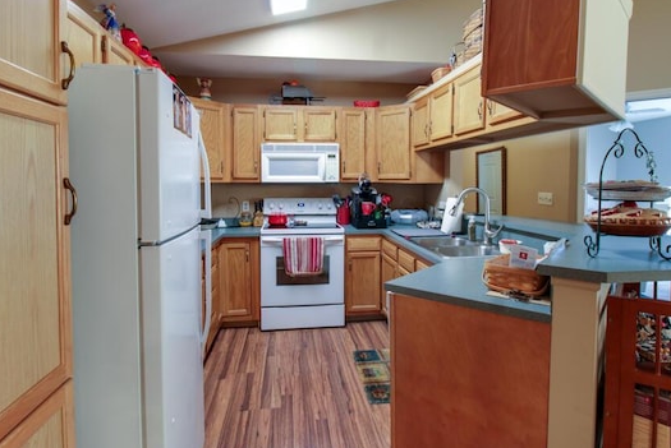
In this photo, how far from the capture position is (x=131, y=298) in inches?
42.6

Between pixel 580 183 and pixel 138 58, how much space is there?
3.37 meters

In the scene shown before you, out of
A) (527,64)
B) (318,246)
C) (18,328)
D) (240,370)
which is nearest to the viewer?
(18,328)

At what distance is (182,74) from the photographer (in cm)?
360

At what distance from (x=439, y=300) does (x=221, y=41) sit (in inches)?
115

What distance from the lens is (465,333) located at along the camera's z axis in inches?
46.9

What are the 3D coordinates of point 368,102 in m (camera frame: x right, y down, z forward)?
(0.36, -1.30, 3.64)

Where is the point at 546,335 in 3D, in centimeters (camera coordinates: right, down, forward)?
(63, 33, 106)

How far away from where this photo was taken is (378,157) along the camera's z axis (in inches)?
142

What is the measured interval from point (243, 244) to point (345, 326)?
1.22 m

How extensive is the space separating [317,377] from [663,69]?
142 inches

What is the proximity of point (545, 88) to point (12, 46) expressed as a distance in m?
1.37

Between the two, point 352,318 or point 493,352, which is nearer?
point 493,352

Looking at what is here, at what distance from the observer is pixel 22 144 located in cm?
72

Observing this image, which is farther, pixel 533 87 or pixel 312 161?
pixel 312 161

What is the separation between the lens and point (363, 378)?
2429 mm

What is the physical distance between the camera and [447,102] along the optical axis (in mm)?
2736

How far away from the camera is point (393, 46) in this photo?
124 inches

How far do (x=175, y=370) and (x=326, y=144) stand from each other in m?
2.60

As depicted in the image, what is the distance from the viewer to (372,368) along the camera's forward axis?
2.55 m

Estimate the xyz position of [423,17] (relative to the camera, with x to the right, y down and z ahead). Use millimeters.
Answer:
(825, -1938, 3147)

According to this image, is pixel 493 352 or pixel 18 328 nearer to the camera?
pixel 18 328

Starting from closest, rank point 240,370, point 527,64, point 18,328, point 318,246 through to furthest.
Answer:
point 18,328 < point 527,64 < point 240,370 < point 318,246
